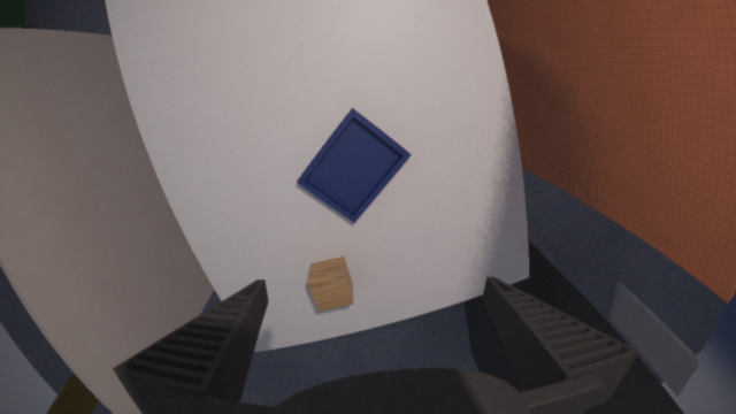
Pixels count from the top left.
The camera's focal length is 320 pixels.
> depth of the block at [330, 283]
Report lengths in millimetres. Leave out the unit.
416
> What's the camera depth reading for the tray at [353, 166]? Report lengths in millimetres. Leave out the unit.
410
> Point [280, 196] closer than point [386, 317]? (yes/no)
Yes
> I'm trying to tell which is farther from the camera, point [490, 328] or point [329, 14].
point [490, 328]
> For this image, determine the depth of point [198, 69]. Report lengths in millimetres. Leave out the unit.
350
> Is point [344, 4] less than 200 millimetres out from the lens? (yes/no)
No
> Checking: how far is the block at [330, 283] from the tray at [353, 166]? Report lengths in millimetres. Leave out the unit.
159
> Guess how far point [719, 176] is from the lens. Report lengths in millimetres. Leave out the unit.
253
